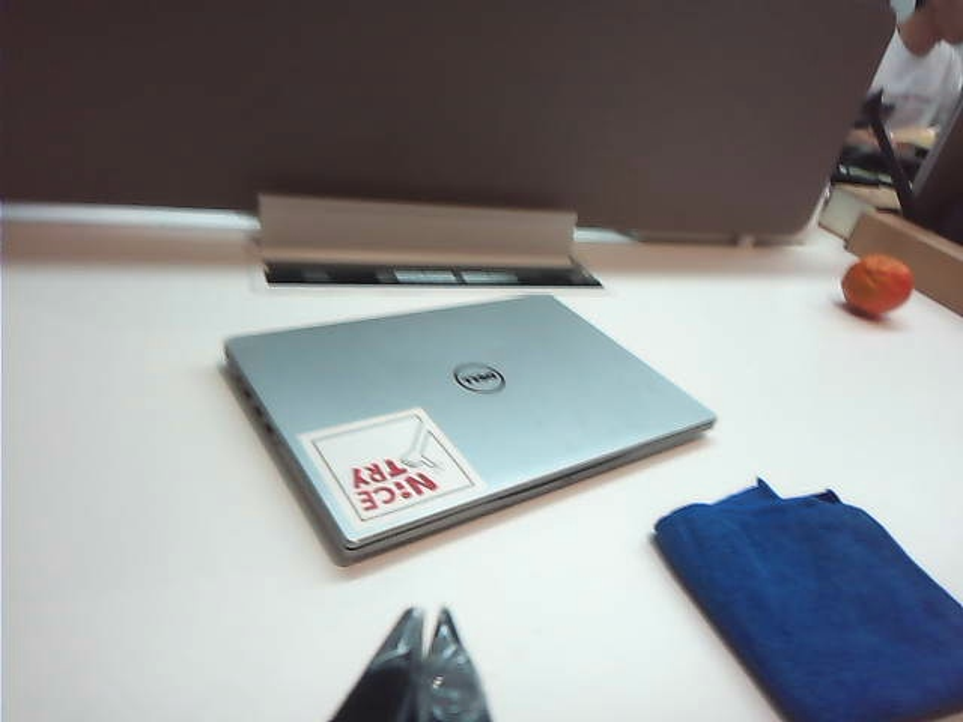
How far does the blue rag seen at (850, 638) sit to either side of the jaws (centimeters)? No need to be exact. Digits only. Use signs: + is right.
21
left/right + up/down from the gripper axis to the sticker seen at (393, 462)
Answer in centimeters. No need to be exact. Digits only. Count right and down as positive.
[-6, 19]
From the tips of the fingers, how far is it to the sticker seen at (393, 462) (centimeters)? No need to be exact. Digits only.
35
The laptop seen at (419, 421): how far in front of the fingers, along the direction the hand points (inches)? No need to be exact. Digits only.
13
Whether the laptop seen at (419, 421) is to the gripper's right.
no
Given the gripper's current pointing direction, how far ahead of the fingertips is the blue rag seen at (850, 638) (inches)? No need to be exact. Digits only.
8
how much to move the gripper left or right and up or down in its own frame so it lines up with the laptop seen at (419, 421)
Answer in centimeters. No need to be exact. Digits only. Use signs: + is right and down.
[-5, 19]
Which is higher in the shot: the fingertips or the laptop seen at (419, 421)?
the laptop seen at (419, 421)
